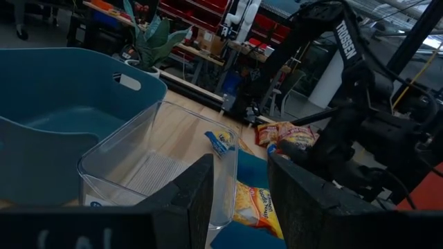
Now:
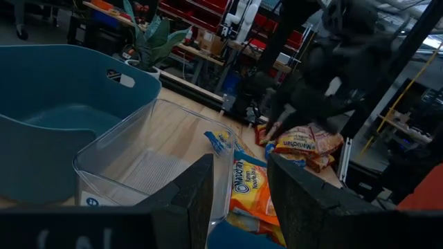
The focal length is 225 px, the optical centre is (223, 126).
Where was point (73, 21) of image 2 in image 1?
[73, 21]
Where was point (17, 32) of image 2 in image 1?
[17, 32]
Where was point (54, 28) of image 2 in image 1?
[54, 27]
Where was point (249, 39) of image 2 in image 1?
[249, 39]
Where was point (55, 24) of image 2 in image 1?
[55, 24]
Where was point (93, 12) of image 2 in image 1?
[93, 12]
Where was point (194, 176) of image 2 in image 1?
on the gripper
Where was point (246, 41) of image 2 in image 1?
[246, 41]
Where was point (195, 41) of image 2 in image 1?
[195, 41]
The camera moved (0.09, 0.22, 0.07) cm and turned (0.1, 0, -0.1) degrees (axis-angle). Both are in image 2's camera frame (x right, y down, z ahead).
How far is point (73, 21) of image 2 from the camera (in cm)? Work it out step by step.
Match in image 1: (73, 21)
Lens distortion: small
Corrected for the turn = (73, 21) rotated by (-0.1, 0, 0.1) degrees = (73, 21)
Disparity in x = 73 − 73 = 0 px, too small to triangulate
Depth by eye ≈ 269.9 cm
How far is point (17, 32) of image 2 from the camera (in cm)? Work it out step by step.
Match in image 1: (17, 32)
Lens distortion: small
Corrected for the turn = (17, 32) rotated by (-0.1, 0, 0.1) degrees = (17, 32)
Disparity in x = 17 − 17 = 0 px, too small to triangulate
Depth by eye ≈ 280.5 cm
